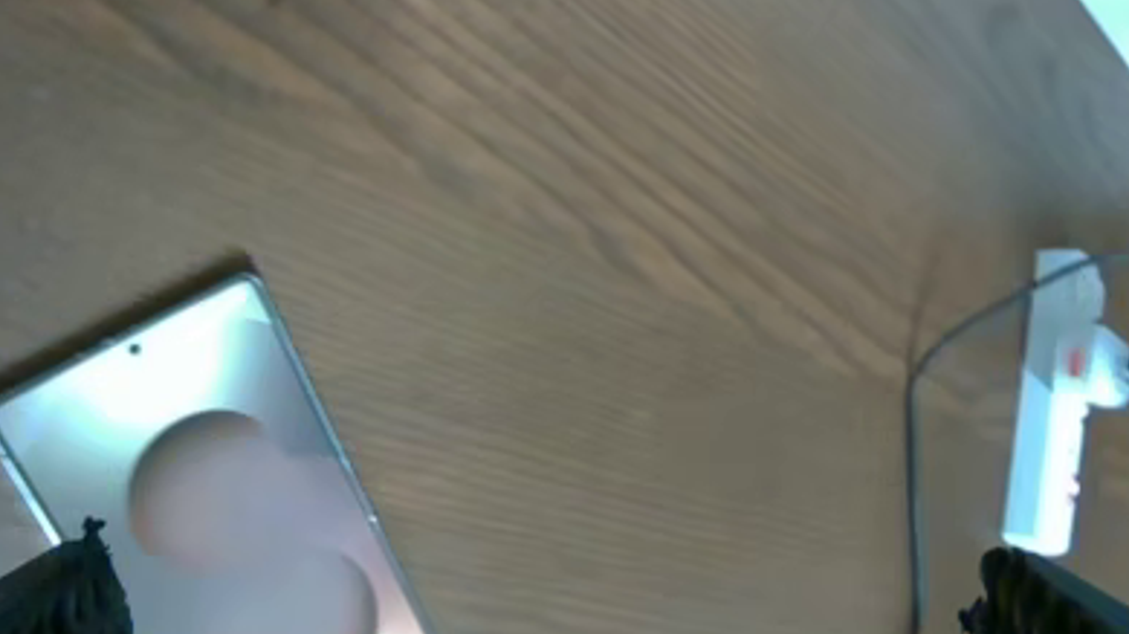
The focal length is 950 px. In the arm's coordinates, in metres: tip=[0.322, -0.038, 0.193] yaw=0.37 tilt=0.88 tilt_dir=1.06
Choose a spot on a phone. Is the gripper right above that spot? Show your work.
Phone: at (160, 438)
Going straight down, the gripper lands at: (42, 425)
Offset right in the image: about 0.028 m
Offset up in the image: about -0.005 m
Image right, in the arm's axes = (cos(yaw), sin(yaw)) = (cos(0.37), sin(0.37)) = (0.932, 0.362)
Image up, in the arm's axes = (-sin(yaw), cos(yaw)) = (-0.362, 0.932)
Move = offset right * image right + offset up * image up = 0.028 * (0.932, 0.362) + (-0.005) * (-0.362, 0.932) = (0.028, 0.005) m
Goal = tip + move = (0.322, -0.038) + (0.028, 0.005) = (0.350, -0.033) m
Distance to move = sqrt(0.028^2 + 0.005^2) = 0.028 m
Lined up (within 0.02 m)? 0.028 >= 0.02, so no
